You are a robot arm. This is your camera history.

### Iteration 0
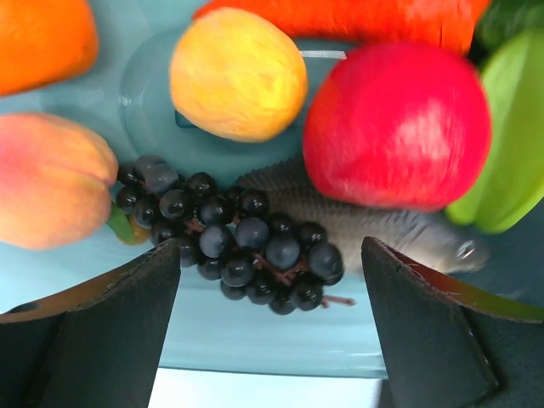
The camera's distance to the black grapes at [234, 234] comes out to 18.0 cm.
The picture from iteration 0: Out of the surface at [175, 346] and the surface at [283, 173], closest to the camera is the surface at [283, 173].

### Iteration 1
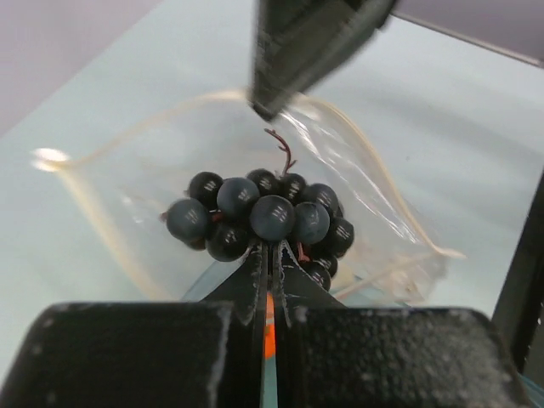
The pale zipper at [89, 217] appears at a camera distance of 43.2 cm.
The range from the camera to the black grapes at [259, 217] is 13.5 cm.
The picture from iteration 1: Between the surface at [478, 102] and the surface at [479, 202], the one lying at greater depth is the surface at [478, 102].

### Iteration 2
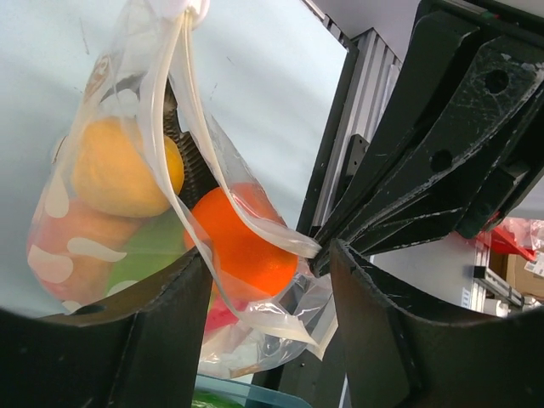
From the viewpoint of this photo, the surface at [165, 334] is 8.2 cm away.
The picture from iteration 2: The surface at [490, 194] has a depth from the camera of 15.4 cm.
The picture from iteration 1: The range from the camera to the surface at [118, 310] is 3.4 cm.
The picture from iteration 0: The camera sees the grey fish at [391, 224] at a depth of 18.5 cm.
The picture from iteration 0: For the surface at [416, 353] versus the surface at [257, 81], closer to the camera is the surface at [416, 353].
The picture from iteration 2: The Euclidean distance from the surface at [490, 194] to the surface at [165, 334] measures 15.1 cm.
